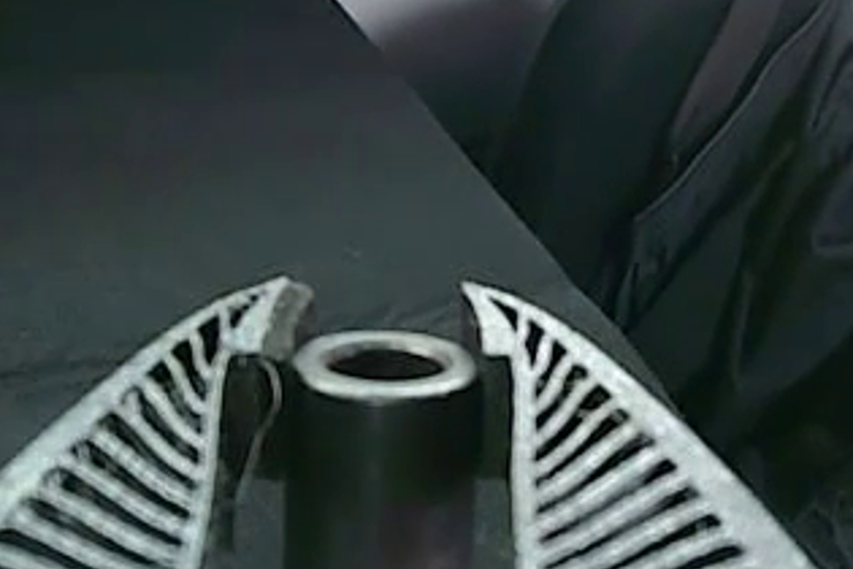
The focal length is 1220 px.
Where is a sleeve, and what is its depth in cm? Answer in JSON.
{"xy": [377, 554], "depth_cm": 11.8}
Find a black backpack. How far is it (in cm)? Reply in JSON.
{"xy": [727, 136], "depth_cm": 94.2}
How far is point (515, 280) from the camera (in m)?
0.605
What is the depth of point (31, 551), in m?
0.092
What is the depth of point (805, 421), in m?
1.211
